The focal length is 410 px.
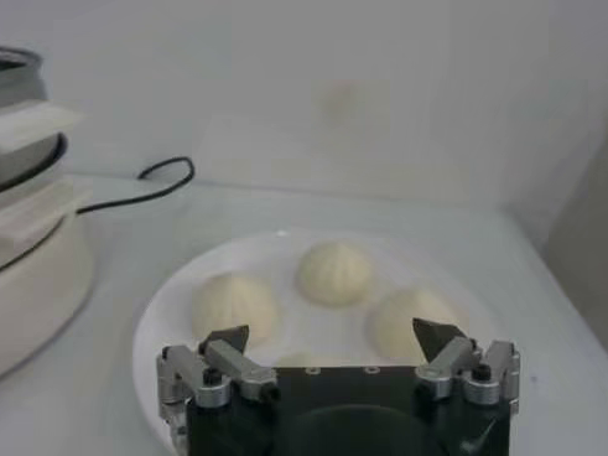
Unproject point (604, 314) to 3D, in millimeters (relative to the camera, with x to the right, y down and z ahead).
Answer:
(526, 150, 691)

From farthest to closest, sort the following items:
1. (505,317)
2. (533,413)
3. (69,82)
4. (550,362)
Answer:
(69,82) > (505,317) > (550,362) > (533,413)

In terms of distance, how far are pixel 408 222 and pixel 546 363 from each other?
0.264 m

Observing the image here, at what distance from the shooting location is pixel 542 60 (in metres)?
0.525

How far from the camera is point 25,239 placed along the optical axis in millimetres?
274

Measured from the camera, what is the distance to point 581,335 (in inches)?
15.36

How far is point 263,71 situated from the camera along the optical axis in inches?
22.34

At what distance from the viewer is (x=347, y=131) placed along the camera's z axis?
23.42 inches

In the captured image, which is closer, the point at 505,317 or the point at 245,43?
the point at 505,317

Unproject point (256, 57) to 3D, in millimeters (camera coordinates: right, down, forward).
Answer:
(-64, -232, 561)

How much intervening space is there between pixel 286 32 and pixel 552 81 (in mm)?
360

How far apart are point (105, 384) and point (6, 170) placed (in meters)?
0.177

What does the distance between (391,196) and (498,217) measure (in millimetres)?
160

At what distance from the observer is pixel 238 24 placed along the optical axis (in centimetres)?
54.3

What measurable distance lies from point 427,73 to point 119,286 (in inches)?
18.32

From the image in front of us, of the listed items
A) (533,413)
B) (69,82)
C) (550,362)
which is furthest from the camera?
(69,82)

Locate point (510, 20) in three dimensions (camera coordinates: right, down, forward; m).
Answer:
(0.261, -0.261, 0.508)

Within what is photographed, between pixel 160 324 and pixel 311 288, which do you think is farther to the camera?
pixel 311 288

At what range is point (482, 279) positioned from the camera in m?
0.465

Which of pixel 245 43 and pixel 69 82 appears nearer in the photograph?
pixel 245 43

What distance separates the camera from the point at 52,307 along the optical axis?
360 mm

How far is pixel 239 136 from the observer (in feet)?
2.017

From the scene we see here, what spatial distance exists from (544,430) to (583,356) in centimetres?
10.7
